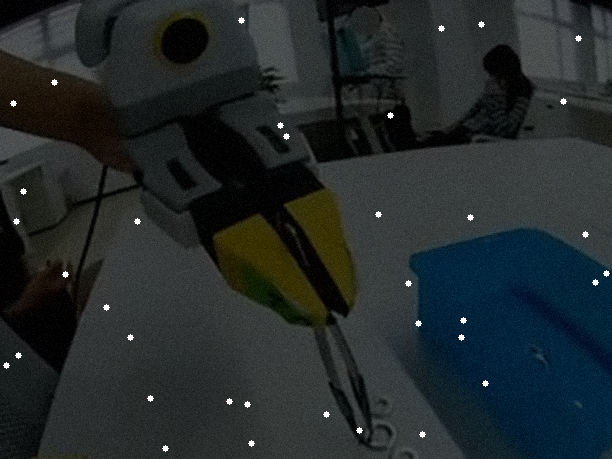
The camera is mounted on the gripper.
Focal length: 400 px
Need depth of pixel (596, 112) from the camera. The z-distance from the camera to pixel (596, 112) is 245.3 centimeters.
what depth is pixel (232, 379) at From the lens, pixel (232, 379) is about 23.3 centimeters away.
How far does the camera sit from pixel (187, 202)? The camera sees pixel (187, 202) at a depth of 15.0 centimeters.
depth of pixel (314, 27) The camera sees pixel (314, 27) at a depth of 412.4 centimeters.
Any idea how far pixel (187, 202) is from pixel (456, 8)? The segment joining pixel (187, 202) and pixel (456, 8) has a length of 446.7 centimeters.
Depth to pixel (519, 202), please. From the lens, pixel (519, 202) is about 47.6 centimeters away.
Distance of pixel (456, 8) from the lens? Pixel (456, 8) has a depth from the camera of 353.6 centimeters.
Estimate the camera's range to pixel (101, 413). Seen from the camera, pixel (101, 413) lies at a depth of 20.9 centimeters.
